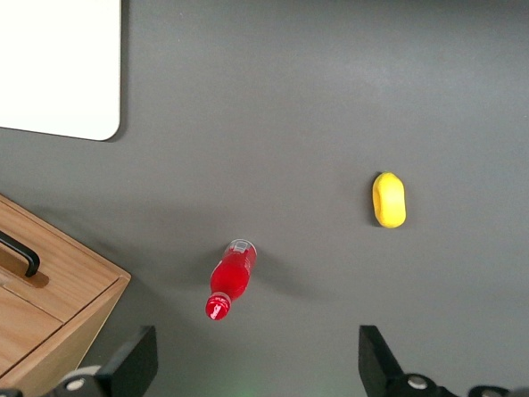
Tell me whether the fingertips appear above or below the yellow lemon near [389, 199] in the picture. The fingertips appear below the yellow lemon near [389, 199] in the picture.
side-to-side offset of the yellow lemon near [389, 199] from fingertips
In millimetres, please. Best guess: 174 millimetres right.
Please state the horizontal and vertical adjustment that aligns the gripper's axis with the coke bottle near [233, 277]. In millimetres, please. It's 48 millimetres left and 70 millimetres down.
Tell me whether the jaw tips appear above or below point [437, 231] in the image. The jaw tips appear below point [437, 231] in the image.
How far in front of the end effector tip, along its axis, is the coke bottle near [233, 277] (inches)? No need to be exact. 12 inches or so.
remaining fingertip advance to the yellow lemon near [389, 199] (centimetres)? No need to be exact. Looks like 35 centimetres.
